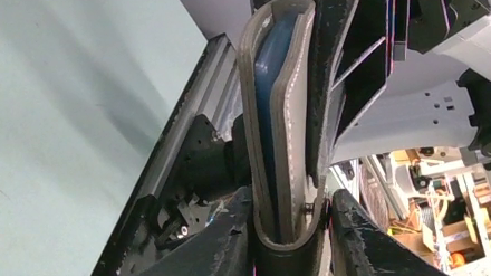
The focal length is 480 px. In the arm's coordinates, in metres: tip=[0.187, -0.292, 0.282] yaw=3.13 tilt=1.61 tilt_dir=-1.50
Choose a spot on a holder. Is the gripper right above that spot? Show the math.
Holder: pixel (278, 91)
Going straight down, the gripper lands: left of the image
Offset right in the image ≈ -0.044 m (measured parallel to the ground, though from here the point appears right of the landing spot)
Offset up in the image ≈ -0.008 m
Image right, in the arm's axes = (cos(yaw), sin(yaw)) = (cos(3.13), sin(3.13)) = (-1.000, 0.012)
Image up, in the arm's axes = (-sin(yaw), cos(yaw)) = (-0.012, -1.000)
Move = offset right × image right + offset up × image up = -0.044 × (-1.000, 0.012) + (-0.008) × (-0.012, -1.000) = (0.044, 0.007) m
New position = tip + move = (0.187, -0.292) + (0.044, 0.007) = (0.231, -0.285) m
Distance to move = √(0.044² + 0.007²) = 0.045 m
Lined up (within 0.02 m)? 0.045 ≥ 0.02, so no
